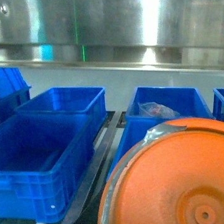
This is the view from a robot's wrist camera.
### Distance, pixel 20,203 to the round orange plastic cap at 212,205 (inches)?
roughly 27.7 inches

### Distance of the round orange plastic cap at 212,205 from the lens (inches)?
roughly 2.7 inches

### Estimate the camera's range to pixel 93,183. Measure in inches.
roughly 33.0 inches

### camera to pixel 66,184 distance pls
Measure in inches.
roughly 28.6 inches

### Which one is closer up, pixel 20,203 or pixel 203,105?
pixel 20,203

